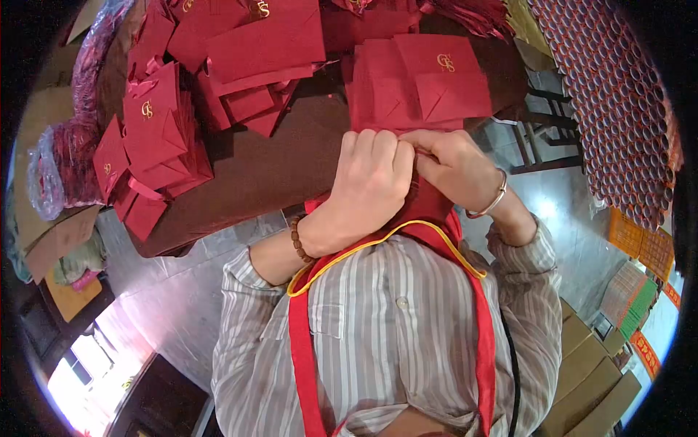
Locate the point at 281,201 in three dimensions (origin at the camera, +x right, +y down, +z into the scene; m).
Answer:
(-0.127, -0.037, 0.403)

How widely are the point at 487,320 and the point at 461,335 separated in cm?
2.6

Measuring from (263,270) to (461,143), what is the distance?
256 mm

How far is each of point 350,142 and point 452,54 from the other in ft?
0.79

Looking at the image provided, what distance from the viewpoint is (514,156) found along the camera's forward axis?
79.7 cm

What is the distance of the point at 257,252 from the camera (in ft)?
0.86

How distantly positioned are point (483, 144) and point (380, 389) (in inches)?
38.47

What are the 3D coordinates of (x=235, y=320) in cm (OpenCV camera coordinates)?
(-13.2, 11.4, 21.7)

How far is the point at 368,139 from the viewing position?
0.633 feet

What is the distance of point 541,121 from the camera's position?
645 millimetres

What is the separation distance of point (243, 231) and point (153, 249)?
1.891 feet

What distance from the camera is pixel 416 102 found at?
25.5 cm

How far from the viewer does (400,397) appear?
12.3cm

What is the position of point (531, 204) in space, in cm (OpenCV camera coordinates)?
(94.9, -9.0, 87.7)

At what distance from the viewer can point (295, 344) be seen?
16.5 cm

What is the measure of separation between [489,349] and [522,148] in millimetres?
897

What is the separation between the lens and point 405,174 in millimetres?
185

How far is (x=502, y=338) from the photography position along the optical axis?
0.15 m
